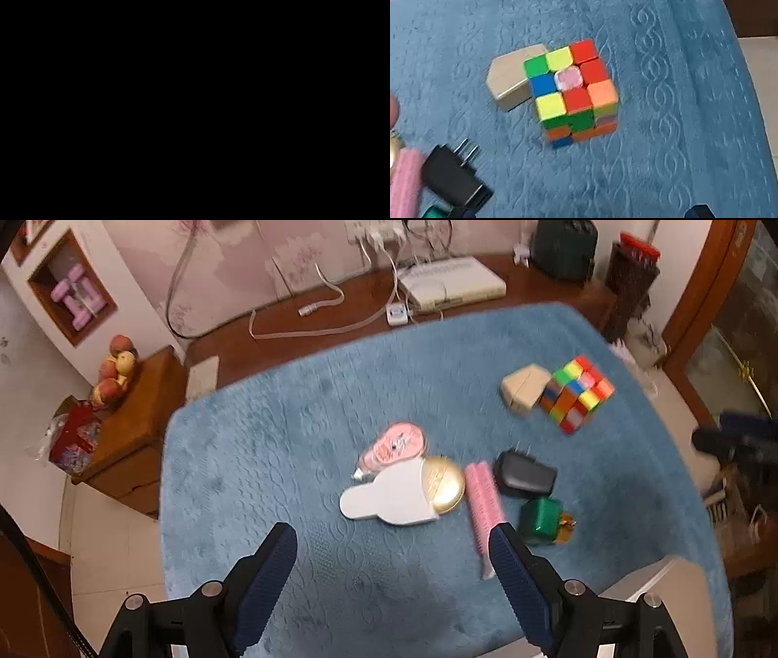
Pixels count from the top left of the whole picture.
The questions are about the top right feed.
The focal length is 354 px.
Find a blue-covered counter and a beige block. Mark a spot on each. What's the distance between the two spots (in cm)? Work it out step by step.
Blue-covered counter: pixel (634, 201), depth ≈ 25.5 cm
Beige block: pixel (511, 81), depth ≈ 28.4 cm
Gap in the image plane ≈ 13.3 cm
Depth gap = 28.4 − 25.5 = 2.9 cm
Straight-line distance = √(gap in the image plane² + depth gap²) = √(13.3² + 2.9²) = 13.6 cm
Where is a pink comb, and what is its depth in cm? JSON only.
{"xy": [402, 201], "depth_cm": 25.2}
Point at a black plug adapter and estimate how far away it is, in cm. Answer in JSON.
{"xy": [453, 178], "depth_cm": 25.4}
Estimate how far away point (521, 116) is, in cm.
29.6
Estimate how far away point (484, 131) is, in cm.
29.3
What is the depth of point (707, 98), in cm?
28.3
